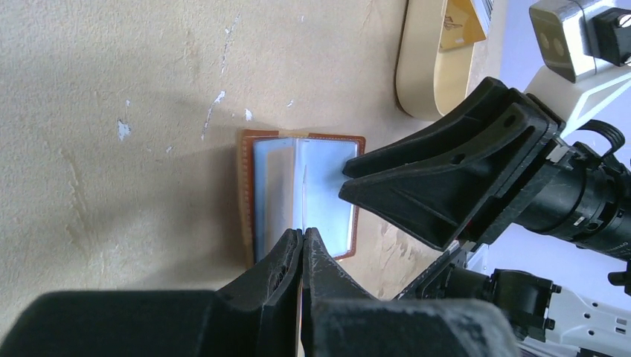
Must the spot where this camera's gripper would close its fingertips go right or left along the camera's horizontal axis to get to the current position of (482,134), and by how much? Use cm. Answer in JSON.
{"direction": "right", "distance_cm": 10.2}

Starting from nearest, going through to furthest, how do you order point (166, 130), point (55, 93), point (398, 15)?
point (55, 93) < point (166, 130) < point (398, 15)

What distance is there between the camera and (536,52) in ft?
2.00

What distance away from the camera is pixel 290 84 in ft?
0.72

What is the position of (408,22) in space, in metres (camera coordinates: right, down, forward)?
(0.086, -0.156, 0.312)

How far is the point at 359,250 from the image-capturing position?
322 millimetres

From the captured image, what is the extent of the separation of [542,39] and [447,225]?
4.81 inches

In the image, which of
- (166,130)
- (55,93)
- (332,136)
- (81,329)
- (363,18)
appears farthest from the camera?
(363,18)

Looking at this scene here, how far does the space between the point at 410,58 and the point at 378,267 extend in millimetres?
222

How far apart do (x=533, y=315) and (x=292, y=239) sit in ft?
1.40

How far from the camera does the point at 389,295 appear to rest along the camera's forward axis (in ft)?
1.29

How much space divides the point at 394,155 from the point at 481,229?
0.07 m

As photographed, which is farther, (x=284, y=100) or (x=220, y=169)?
(x=284, y=100)

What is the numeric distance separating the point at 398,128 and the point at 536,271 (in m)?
0.57

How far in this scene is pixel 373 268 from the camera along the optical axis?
35.1cm

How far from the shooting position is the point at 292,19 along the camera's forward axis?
0.21 m

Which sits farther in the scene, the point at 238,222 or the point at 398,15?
the point at 398,15

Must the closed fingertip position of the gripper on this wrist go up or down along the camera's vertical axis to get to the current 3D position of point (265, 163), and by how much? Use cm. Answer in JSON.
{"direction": "up", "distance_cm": 3.6}

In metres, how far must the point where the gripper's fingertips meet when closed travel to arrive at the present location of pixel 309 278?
0.06

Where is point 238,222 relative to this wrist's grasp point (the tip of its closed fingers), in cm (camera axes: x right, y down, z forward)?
(-4.4, 0.1, 5.4)

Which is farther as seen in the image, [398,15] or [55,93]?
[398,15]

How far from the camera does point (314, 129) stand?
243mm

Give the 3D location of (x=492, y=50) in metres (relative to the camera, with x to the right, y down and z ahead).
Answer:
(0.318, -0.241, 0.583)

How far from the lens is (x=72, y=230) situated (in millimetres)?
135

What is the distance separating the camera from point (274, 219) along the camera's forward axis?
0.712 ft

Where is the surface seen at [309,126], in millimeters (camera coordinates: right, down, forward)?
(-8, -41, 238)

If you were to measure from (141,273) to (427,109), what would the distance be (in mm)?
275
